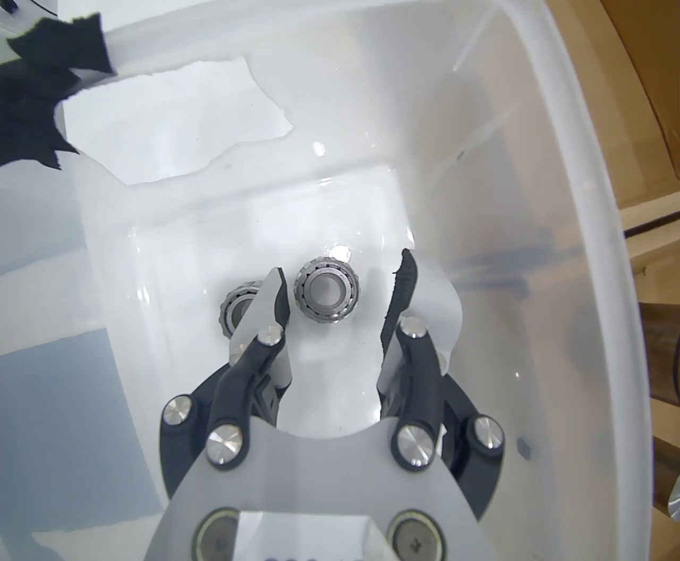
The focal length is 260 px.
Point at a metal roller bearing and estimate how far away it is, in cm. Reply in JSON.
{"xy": [326, 289], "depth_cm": 14.1}
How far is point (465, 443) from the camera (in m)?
0.07
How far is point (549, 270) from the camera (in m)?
0.07
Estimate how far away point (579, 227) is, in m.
0.06
